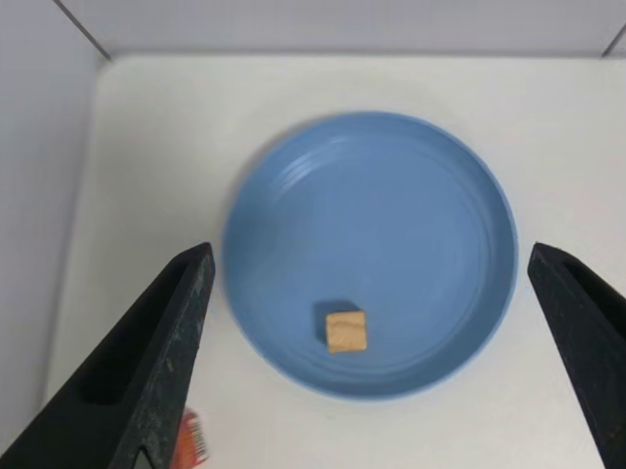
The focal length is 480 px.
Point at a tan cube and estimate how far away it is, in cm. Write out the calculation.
Pixel: (346, 336)
Edge pixels: (344, 311), (347, 351)
Size in the image = √((347 - 344)² + (351 - 311)²) = 40 px
True size ≈ 2.6 cm
Distance from the camera = focal length × true size / size in the image = 480 × 2.6 / 40 = 31.2 cm
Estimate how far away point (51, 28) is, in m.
0.343
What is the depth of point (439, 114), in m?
0.372
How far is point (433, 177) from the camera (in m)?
0.353
